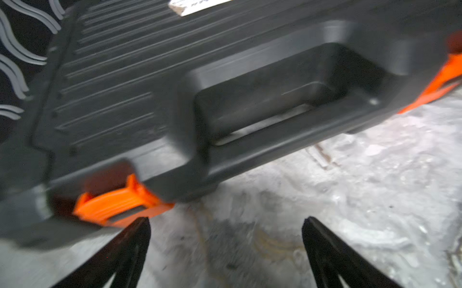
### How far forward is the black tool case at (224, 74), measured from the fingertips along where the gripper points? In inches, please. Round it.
2 inches along the approach axis.

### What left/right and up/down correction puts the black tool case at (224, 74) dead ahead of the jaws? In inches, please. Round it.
0 inches to the left and 3 inches up to line up with the black tool case at (224, 74).

